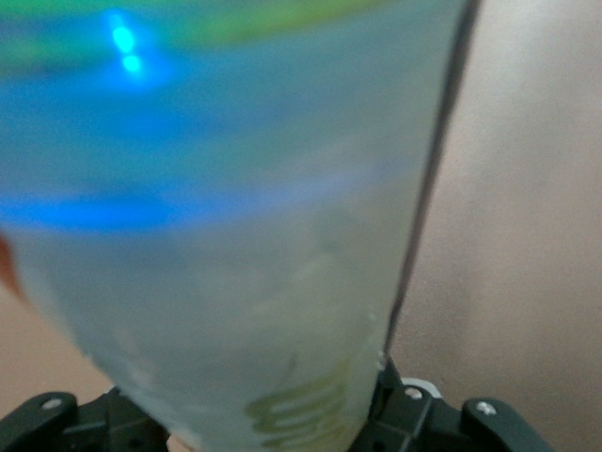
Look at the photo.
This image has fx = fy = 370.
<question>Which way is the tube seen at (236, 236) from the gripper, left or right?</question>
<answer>Left.</answer>
